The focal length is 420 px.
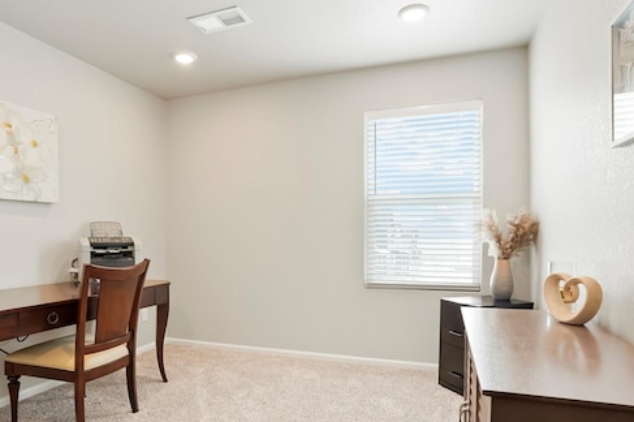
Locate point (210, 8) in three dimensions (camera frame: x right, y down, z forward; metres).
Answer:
(-0.65, -1.22, 2.57)

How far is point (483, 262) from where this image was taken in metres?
3.32

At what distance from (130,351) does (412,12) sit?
270 centimetres

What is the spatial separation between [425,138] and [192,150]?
7.14 ft

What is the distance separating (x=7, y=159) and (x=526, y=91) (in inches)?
141

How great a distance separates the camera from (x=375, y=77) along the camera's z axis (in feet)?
11.8

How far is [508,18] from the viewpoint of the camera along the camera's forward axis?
2.87m

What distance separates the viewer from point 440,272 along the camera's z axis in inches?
135

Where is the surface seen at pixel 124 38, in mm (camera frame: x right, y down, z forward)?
(-1342, -1195, 2894)

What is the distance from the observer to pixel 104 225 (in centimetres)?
328

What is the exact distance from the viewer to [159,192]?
4.07m

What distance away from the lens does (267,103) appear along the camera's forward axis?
388 centimetres

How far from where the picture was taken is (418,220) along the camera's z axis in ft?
11.5

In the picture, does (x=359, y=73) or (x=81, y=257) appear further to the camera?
(x=359, y=73)

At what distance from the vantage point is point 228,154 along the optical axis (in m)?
3.98

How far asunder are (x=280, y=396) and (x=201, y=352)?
1276mm

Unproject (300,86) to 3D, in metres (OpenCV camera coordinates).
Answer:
(-0.16, -1.09, 3.80)

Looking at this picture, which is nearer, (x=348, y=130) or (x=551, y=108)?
(x=551, y=108)

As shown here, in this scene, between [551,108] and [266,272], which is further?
[266,272]

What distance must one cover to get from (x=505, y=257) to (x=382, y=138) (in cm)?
134

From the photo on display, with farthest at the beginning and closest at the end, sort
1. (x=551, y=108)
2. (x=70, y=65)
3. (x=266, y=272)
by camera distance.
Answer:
1. (x=266, y=272)
2. (x=70, y=65)
3. (x=551, y=108)

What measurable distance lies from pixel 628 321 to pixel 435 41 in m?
2.31

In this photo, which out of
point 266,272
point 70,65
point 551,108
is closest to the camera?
point 551,108
